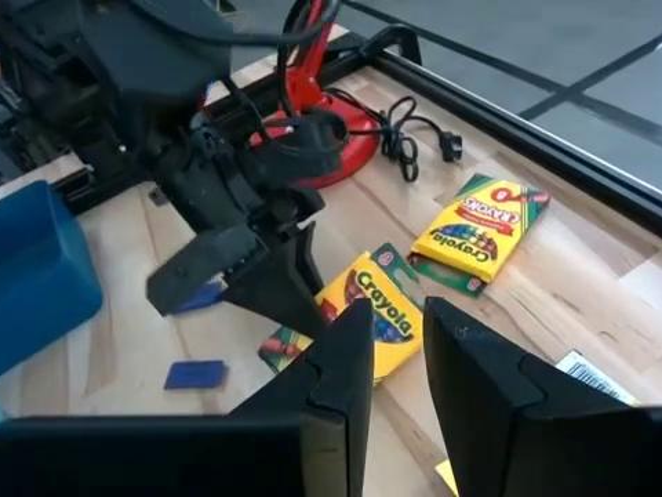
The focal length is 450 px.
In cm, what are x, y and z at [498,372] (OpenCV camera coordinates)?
(2.6, 1.9, 6.8)

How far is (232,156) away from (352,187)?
19.8cm

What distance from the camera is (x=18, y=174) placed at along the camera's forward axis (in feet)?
5.089

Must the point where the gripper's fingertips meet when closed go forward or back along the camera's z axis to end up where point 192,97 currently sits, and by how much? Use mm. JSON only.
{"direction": "forward", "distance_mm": 112}

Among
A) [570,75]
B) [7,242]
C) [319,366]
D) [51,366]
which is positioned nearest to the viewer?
[319,366]

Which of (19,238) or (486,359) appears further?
(19,238)

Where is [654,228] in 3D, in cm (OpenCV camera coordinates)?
(24.2, -1.5, 31.7)

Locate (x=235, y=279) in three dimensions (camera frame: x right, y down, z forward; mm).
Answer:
(-57, 19, 276)

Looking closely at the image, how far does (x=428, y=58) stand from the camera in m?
2.416

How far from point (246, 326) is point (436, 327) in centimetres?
30.4

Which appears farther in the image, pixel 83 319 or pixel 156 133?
pixel 83 319

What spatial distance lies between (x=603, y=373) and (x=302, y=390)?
271mm

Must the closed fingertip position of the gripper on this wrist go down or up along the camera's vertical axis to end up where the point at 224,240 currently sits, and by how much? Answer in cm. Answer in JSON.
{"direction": "up", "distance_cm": 2.1}

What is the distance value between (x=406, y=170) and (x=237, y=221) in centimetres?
22.1

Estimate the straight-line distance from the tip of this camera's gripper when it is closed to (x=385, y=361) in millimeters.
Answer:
206

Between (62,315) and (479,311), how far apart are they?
0.368 m

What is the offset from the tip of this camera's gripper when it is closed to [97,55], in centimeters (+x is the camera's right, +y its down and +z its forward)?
(-12.1, -10.3, 9.5)

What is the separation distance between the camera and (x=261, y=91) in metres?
0.631

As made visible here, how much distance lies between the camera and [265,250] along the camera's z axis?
0.271 metres

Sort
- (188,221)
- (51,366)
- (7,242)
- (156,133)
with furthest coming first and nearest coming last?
(7,242)
(51,366)
(188,221)
(156,133)

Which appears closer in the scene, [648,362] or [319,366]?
[319,366]

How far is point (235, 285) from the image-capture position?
0.281m

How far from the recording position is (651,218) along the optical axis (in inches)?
12.49

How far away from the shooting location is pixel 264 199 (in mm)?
287

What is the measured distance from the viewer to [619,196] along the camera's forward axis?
335 mm

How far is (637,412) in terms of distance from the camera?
3.8 centimetres
